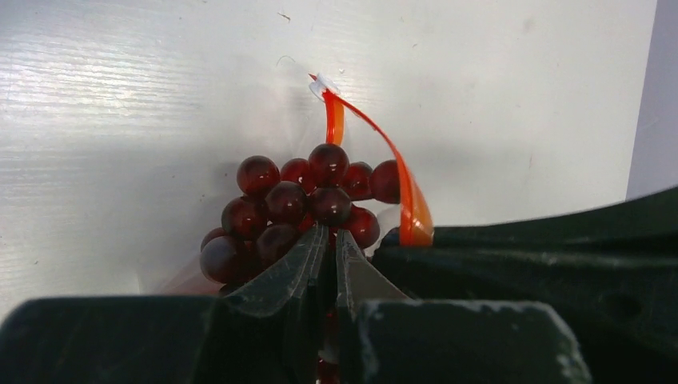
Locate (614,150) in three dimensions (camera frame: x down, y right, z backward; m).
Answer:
(-0.067, 0.402, -0.510)

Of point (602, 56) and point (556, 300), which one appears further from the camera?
point (602, 56)

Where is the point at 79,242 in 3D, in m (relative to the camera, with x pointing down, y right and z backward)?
(0.023, -0.130, -0.169)

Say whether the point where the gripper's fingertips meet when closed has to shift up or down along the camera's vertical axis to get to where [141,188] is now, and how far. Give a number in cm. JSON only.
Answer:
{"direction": "up", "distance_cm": 2.0}

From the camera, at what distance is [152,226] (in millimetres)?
185

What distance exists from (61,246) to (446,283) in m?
0.178

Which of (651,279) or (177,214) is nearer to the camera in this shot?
(651,279)

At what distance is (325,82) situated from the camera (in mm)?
226

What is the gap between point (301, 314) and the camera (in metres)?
0.068

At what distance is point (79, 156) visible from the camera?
0.538ft

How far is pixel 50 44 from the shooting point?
153mm

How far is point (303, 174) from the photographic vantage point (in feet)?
0.546

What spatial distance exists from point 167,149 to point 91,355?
174 millimetres

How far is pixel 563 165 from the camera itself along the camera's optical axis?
0.427 m

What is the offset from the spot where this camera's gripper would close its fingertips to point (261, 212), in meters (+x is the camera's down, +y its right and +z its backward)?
(-0.009, -0.032, -0.005)

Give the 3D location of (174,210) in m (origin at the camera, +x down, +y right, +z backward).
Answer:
(0.008, -0.093, -0.190)

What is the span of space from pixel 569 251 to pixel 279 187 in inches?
4.42

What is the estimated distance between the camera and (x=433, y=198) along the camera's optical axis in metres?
0.304

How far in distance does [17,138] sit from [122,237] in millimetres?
62

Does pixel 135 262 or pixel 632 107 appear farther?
pixel 632 107

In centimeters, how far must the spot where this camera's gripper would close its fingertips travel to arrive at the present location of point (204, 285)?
10.2

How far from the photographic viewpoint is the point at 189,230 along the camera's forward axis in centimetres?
19.7

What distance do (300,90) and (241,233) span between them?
0.362ft

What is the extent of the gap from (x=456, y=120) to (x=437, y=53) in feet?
0.195

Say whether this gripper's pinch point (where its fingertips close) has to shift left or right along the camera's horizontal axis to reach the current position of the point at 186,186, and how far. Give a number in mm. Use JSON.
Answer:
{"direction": "left", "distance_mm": 83}

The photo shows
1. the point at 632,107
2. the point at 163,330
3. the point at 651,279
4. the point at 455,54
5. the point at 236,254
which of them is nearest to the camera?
the point at 163,330

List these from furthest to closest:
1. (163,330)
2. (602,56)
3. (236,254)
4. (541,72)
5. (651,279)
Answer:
1. (602,56)
2. (541,72)
3. (236,254)
4. (651,279)
5. (163,330)
